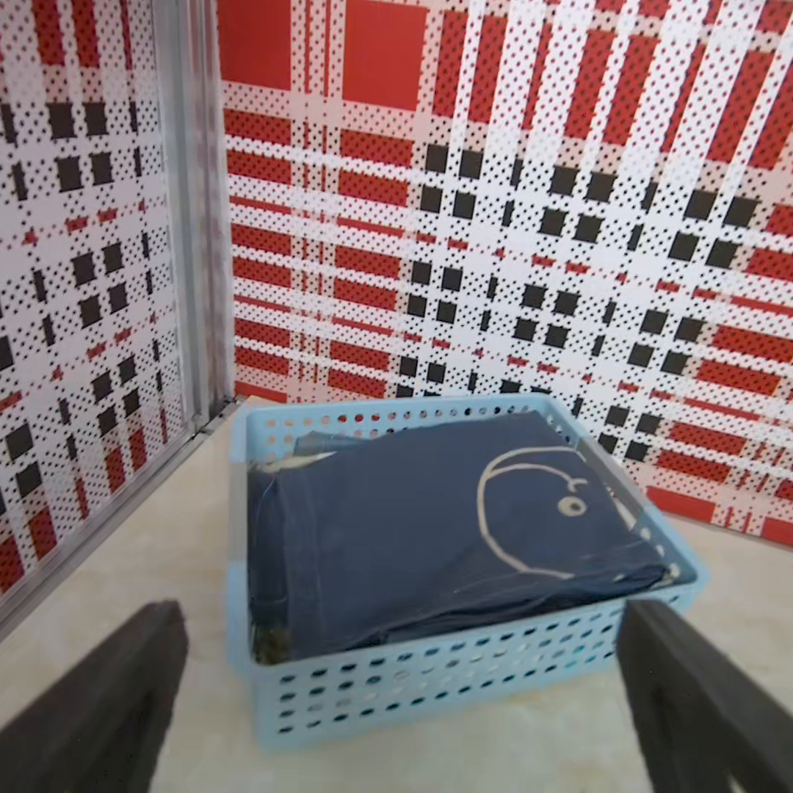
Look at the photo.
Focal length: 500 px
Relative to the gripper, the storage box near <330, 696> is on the left.
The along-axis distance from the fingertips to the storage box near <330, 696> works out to 88 mm.
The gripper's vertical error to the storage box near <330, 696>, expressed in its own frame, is 176 mm down.
